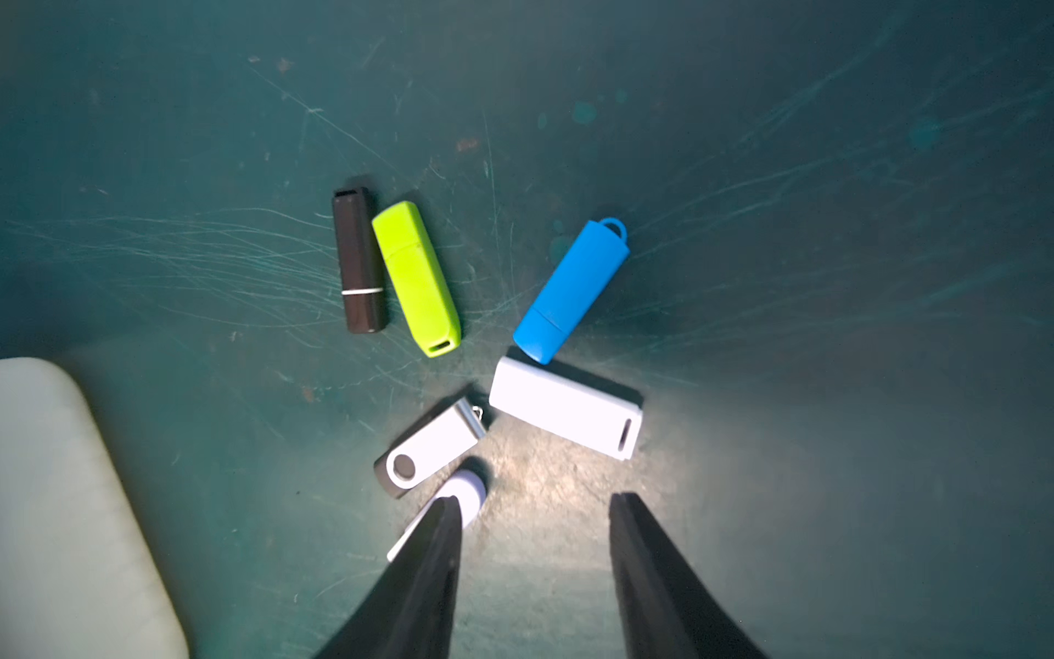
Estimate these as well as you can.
For a two-finger grasp, how wide is the blue usb flash drive at pixel x=598, y=252? approximately 1.8 cm
What would you say the width of the white plastic flash drive at pixel x=561, y=406 is? approximately 2.1 cm
How far from the camera would you say the blue usb flash drive at pixel x=598, y=252 is? approximately 13.0 cm
What is the true length of the white plastic flash drive at pixel x=561, y=406, not its size in pixels? approximately 5.8 cm
Compute the real length of the blue usb flash drive at pixel x=598, y=252. approximately 5.7 cm
